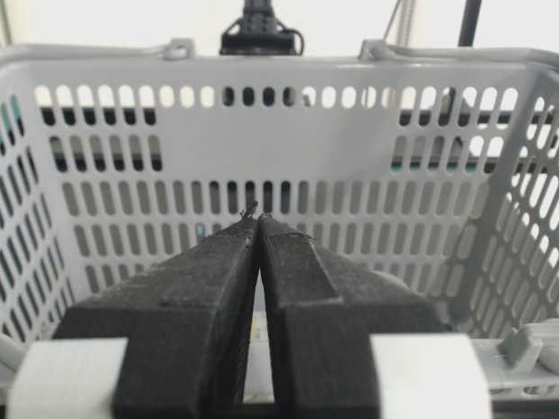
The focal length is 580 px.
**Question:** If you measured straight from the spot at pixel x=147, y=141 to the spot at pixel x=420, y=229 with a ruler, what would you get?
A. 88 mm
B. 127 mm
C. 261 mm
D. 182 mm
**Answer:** C

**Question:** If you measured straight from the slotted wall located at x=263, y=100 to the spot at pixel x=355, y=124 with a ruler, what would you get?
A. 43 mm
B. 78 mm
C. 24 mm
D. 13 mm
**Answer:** B

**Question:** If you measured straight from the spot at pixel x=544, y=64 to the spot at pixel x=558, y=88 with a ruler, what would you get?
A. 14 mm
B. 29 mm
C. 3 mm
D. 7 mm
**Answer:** B

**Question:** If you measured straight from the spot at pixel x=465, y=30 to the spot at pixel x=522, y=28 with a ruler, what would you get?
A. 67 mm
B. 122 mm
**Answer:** B

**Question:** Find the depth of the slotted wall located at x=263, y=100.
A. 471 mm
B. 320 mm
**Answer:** A

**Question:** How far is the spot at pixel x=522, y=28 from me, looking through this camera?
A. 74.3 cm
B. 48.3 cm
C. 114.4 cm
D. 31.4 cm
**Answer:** C

